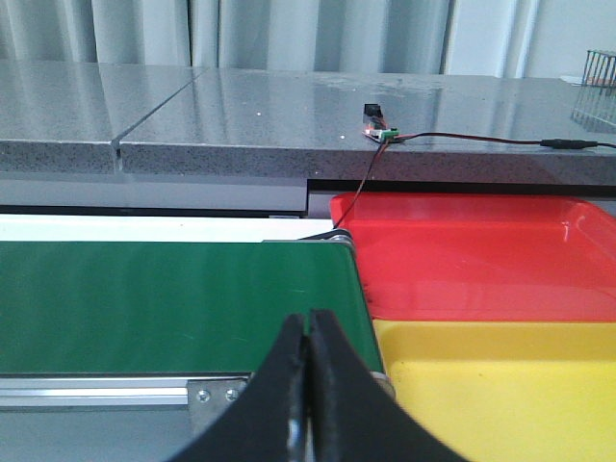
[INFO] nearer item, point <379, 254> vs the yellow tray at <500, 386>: the yellow tray at <500, 386>
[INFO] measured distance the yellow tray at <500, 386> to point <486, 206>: 29.2 centimetres
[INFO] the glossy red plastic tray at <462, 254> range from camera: 53.1 centimetres
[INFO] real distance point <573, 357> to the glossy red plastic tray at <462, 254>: 17.5 centimetres
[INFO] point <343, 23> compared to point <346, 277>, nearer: point <346, 277>
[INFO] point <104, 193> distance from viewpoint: 58.4 centimetres
